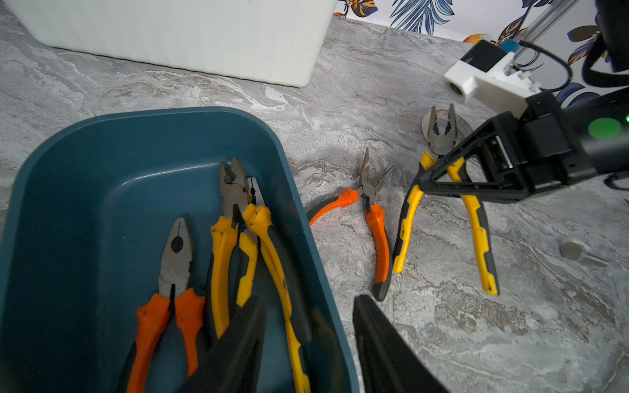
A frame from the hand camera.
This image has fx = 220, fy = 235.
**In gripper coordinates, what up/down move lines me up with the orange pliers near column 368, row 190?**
34 millimetres down

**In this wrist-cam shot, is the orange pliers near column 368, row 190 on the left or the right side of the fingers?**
right

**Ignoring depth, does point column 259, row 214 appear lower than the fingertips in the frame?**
no

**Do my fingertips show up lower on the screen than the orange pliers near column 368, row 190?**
yes

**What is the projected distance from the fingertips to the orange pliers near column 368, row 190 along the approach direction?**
167 millimetres

